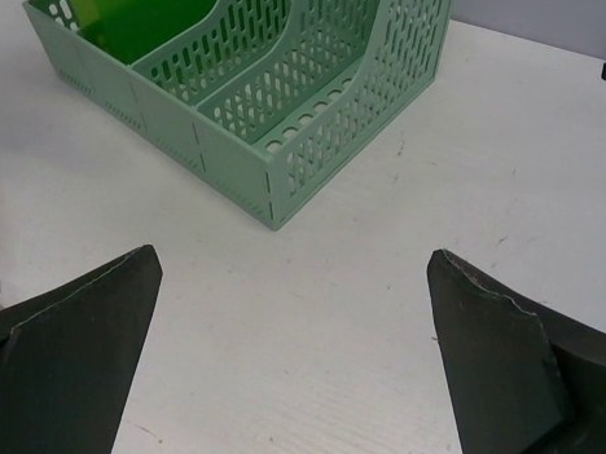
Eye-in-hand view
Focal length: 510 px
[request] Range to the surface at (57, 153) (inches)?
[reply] Its depth is about 19.2 inches.
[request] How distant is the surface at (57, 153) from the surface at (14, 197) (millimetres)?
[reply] About 58 millimetres, straight-line.
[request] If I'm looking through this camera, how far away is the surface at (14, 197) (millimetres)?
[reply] The surface at (14, 197) sits about 457 millimetres away.
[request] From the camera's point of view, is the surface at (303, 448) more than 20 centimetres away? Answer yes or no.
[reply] Yes.
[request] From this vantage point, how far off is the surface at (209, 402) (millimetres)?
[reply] 351 millimetres from the camera.
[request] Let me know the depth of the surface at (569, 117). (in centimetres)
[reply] It's roughly 50.1 centimetres from the lens.
